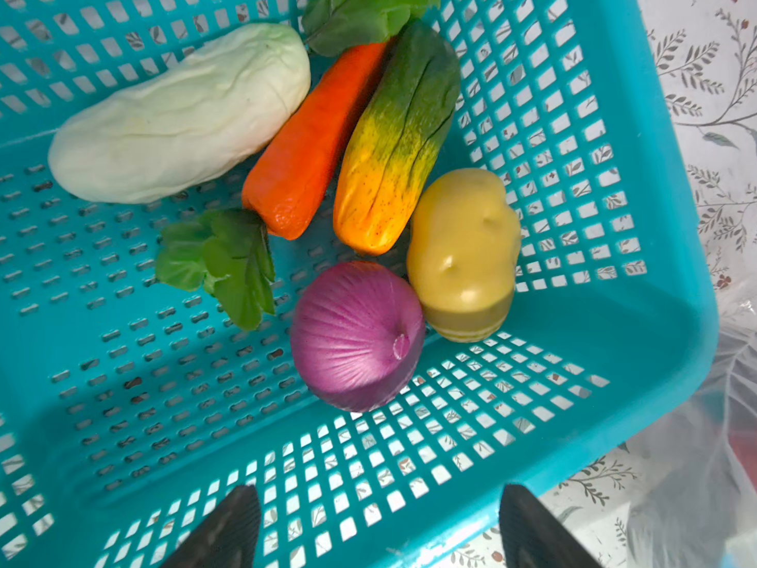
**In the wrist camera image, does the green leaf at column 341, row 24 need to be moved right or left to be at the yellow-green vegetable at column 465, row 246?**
right

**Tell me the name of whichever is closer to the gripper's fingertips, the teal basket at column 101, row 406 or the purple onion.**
the purple onion

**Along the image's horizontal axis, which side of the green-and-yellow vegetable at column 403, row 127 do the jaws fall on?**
left

